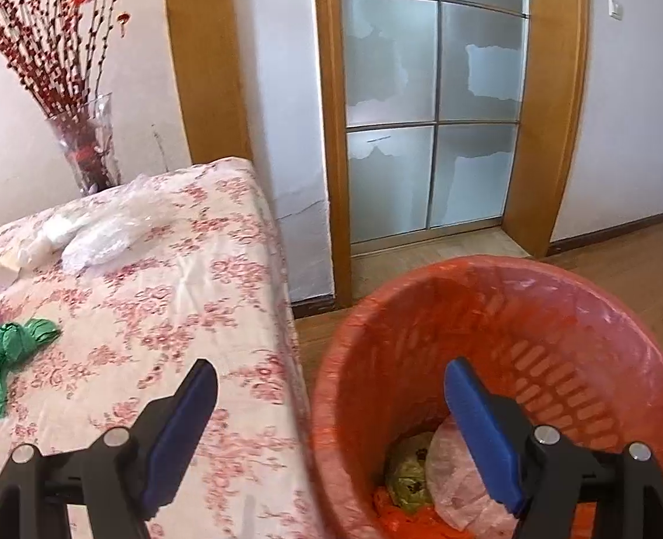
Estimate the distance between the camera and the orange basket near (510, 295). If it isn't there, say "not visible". The camera depth at the orange basket near (510, 295) is 29.4 cm.
